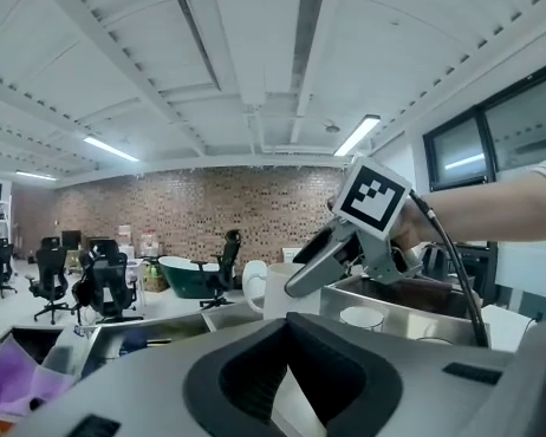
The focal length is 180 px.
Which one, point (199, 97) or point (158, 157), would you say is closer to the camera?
point (199, 97)

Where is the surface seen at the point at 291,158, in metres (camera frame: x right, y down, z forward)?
(0.345, -1.158, 3.360)

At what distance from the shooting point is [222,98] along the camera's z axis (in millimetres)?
2070

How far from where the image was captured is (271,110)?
2360mm

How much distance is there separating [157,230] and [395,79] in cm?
462.1

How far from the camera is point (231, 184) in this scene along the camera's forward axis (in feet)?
11.446

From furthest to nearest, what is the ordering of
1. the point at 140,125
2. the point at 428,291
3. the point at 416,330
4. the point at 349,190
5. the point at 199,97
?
the point at 140,125
the point at 199,97
the point at 428,291
the point at 416,330
the point at 349,190

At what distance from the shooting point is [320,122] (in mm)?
2597

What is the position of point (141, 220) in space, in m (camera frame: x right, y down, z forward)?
(-2.853, 0.005, 3.418)

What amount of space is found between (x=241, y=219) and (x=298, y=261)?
322.0 cm

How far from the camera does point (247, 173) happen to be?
3.510 meters

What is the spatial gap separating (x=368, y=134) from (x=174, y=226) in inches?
163.05

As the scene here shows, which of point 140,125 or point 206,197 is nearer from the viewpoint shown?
point 140,125

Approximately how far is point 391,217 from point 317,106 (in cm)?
264.7

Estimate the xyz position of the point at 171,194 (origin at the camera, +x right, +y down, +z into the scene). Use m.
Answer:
(-2.093, -0.519, 3.461)

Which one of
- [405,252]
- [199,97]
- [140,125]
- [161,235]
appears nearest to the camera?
[405,252]

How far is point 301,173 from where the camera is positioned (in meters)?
3.532

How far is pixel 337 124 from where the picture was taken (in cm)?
264.7

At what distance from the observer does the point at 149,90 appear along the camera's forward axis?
1606mm

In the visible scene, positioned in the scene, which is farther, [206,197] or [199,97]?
[206,197]

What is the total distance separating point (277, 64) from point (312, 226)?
2.763 m

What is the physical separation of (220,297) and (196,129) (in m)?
2.793

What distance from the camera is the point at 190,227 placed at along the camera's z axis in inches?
134.91
